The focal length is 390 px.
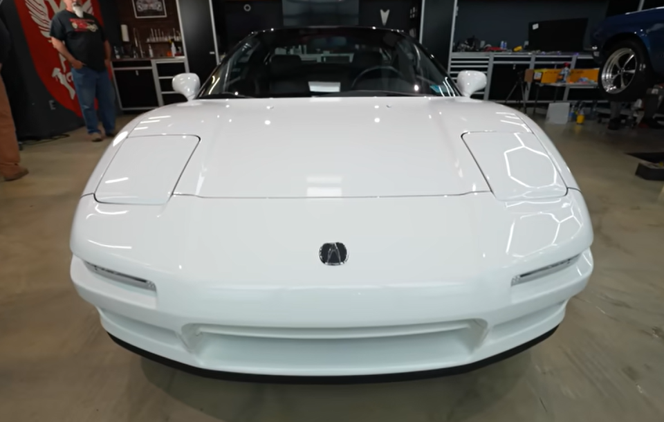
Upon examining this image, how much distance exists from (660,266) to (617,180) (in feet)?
5.35

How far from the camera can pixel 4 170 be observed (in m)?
3.38

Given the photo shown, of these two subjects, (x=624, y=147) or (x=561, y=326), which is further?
(x=624, y=147)

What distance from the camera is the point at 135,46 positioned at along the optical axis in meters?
7.55

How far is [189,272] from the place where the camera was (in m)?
0.85

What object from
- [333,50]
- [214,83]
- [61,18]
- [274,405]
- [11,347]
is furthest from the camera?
[61,18]

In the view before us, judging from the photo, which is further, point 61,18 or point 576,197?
point 61,18

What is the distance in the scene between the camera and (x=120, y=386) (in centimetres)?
124

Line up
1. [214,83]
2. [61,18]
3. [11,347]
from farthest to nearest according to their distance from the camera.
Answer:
1. [61,18]
2. [214,83]
3. [11,347]

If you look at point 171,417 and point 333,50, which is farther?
point 333,50

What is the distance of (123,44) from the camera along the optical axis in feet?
24.3

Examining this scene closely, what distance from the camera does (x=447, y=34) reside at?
7.27 m

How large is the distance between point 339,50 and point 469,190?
4.58ft

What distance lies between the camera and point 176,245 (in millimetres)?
900

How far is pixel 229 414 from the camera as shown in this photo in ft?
3.68

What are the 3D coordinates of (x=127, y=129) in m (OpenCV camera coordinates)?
(-0.70, -0.28, 1.35)

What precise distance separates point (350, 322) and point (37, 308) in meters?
1.53

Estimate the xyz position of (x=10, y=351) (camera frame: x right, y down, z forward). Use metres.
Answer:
(-1.16, 0.50, 1.41)

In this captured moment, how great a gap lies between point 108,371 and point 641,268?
92.8 inches

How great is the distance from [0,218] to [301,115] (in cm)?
243

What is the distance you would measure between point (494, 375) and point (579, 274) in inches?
17.9

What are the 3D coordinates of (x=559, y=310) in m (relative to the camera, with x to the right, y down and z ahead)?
(0.62, 0.27, 1.06)

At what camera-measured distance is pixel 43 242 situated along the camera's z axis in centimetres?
226
